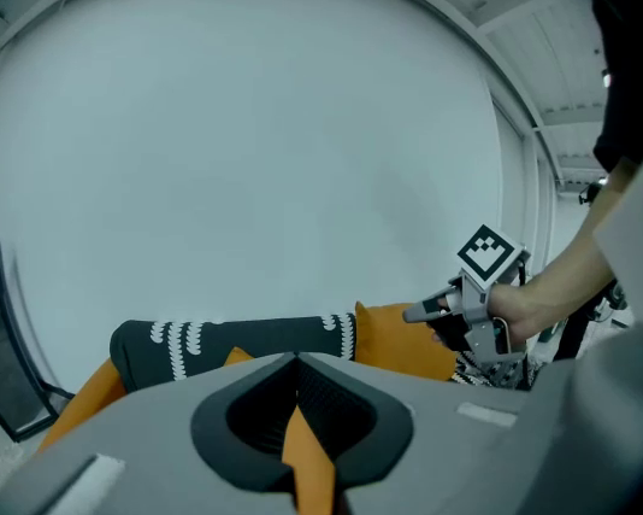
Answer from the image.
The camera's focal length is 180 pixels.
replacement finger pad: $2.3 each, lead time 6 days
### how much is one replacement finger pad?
One replacement finger pad is $2.3.

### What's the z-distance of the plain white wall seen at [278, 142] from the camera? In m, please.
0.551

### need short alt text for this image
Wrist-camera view of a gripper in front of orange and dark patterned soft furnishings, with a person's hand holding a marker-tagged device at right.

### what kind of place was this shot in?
It's an indoor space with a big pale wall and a white ceiling with exposed beams at the right.

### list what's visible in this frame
A dark gripper, orange cushions or fabric, a dark patterned pillow-like item, a person's arm, a handheld device with a black-and-white marker, and a white wall.

